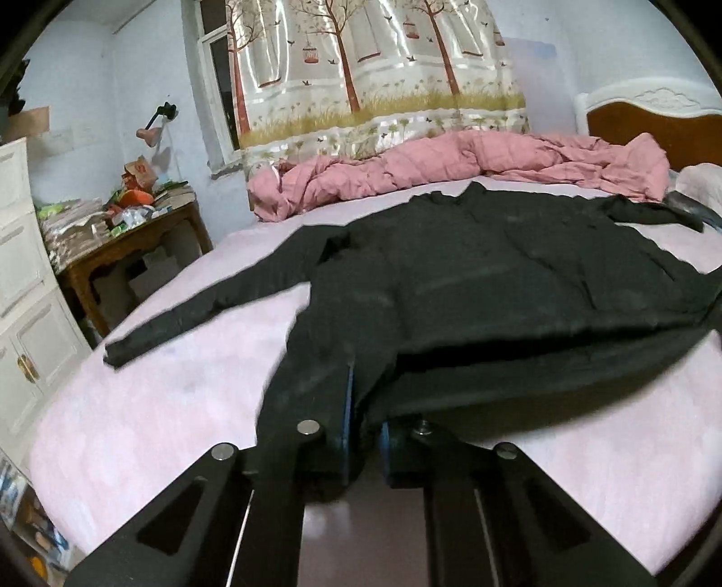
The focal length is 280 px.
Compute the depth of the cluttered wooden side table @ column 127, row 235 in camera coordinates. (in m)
0.859 m
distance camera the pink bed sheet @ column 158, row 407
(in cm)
21.5 cm
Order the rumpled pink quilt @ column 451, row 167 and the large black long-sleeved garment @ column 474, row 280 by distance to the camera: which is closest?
the large black long-sleeved garment
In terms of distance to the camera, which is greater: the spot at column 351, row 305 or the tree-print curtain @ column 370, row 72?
the tree-print curtain @ column 370, row 72
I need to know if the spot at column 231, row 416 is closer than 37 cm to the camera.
yep
